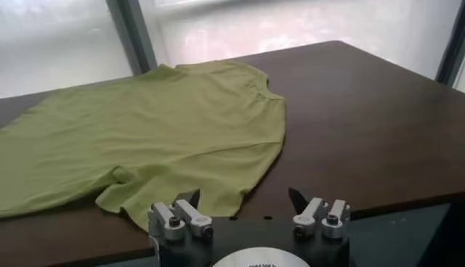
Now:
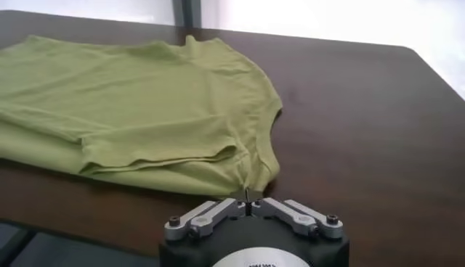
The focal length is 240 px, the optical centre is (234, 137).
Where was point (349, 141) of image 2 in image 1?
[328, 109]
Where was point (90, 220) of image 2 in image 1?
[145, 238]
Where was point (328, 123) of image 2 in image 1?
[306, 103]
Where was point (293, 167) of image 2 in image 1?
[296, 140]
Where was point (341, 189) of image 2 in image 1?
[341, 142]
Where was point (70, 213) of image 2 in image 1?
[123, 240]
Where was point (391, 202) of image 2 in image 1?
[380, 137]
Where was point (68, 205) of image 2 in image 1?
[117, 235]
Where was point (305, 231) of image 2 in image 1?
on the gripper
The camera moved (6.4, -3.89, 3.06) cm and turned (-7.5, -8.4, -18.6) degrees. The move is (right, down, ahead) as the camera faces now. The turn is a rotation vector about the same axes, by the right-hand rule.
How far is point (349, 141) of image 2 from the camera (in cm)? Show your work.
In image 1: (328, 109)
Lens distortion: small
With the camera's turn undone = (328, 109) rotated by (7.5, 8.4, 18.6) degrees = (383, 114)
Shift in x = 383 - 349 = 34 px
Pixels from centre = 383 - 234 = 149 px
Depth = (focal length * move right - pixels from centre * move ahead) / shift = (240 * 6.4 - 149 * 3.06) / 34 = (1536 - 455.94) / 34 = 1080.06 / 34 = 31.8 cm
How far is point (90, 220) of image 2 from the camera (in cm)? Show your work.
In image 1: (145, 238)
Lens distortion: small
With the camera's turn undone = (145, 238) rotated by (7.5, 8.4, 18.6) degrees = (165, 174)
Shift in x = 165 - 90 = 75 px
Pixels from centre = 165 - 234 = -69 px
Depth = (focal length * move right - pixels from centre * move ahead) / shift = (240 * 6.4 - (-69) * 3.06) / 75 = (1536 - (-211.14)) / 75 = 1747.14 / 75 = 23.3 cm
